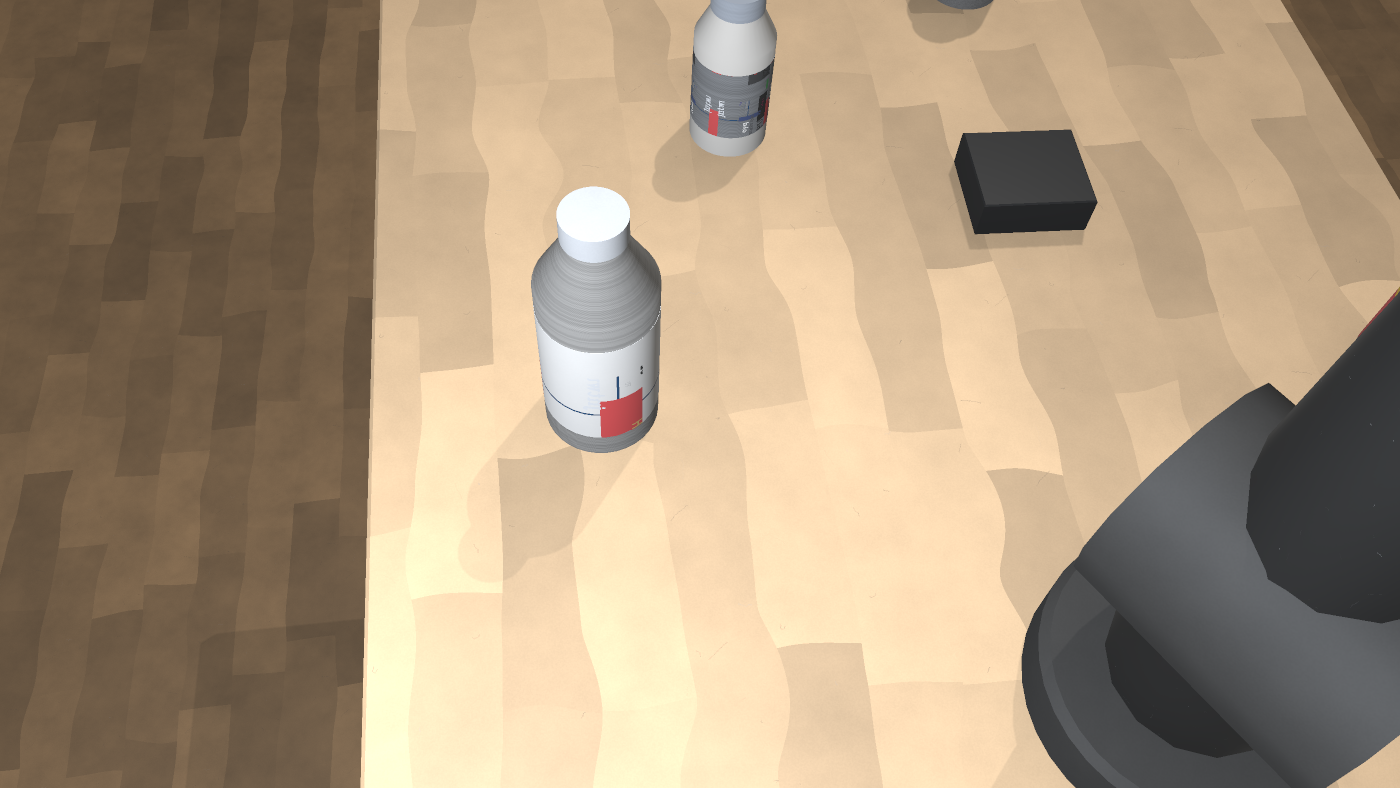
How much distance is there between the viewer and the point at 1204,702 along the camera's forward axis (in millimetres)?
451

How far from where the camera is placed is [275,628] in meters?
1.29

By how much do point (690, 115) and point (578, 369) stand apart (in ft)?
0.78

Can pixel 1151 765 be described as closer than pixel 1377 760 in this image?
Yes

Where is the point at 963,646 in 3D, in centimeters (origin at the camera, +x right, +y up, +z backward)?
(12.0, -11.5, -54.3)

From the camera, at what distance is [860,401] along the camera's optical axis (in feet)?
2.01

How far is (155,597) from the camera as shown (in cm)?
130.4

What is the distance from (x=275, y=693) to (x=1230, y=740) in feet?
3.40

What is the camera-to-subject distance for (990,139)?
2.255 feet

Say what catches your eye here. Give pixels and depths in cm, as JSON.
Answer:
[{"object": "box", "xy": [1024, 181], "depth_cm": 67.0}]

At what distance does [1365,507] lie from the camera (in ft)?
1.17

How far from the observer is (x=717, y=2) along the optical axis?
62.9cm

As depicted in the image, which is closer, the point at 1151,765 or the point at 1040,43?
the point at 1151,765

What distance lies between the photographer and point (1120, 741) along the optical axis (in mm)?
486

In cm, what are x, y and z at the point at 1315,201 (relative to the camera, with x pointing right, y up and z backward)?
(36.4, 11.4, -70.6)

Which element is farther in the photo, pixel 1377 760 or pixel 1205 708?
pixel 1377 760

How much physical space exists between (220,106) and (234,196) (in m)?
0.18

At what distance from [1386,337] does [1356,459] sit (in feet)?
0.12
